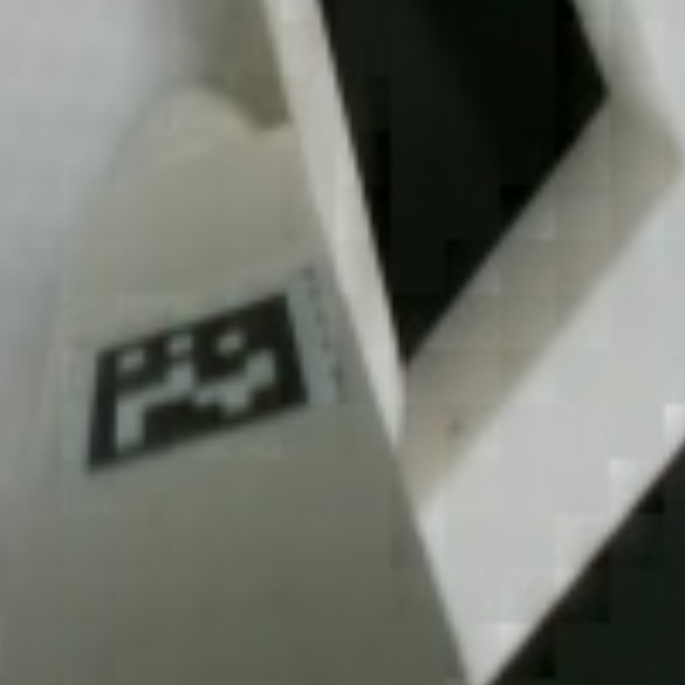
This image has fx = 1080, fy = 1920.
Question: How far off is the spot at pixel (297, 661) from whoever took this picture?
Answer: approximately 71 mm

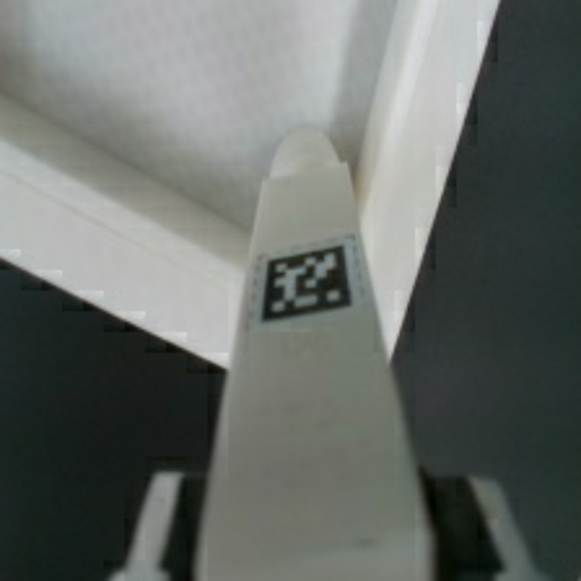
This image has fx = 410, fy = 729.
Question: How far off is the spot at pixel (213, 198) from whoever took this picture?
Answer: approximately 187 mm

